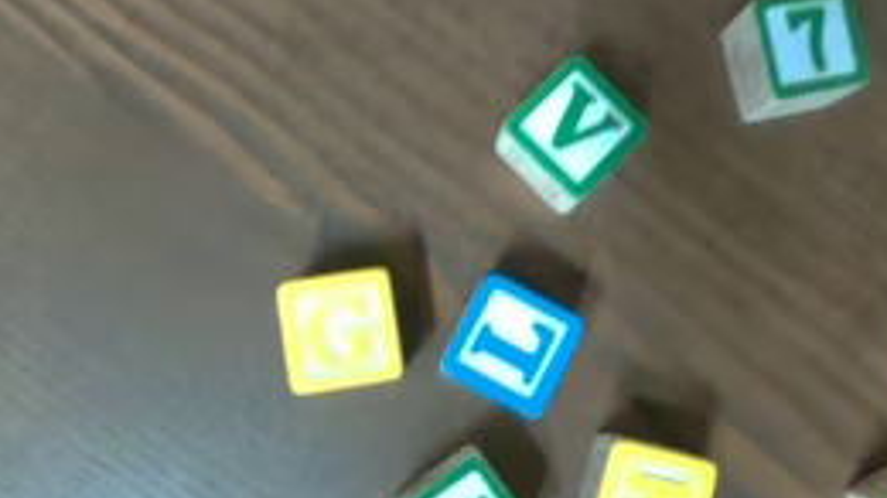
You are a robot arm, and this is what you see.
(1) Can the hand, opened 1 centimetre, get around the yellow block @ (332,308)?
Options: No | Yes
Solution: No
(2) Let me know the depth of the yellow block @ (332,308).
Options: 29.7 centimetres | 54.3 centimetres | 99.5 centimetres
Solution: 29.7 centimetres
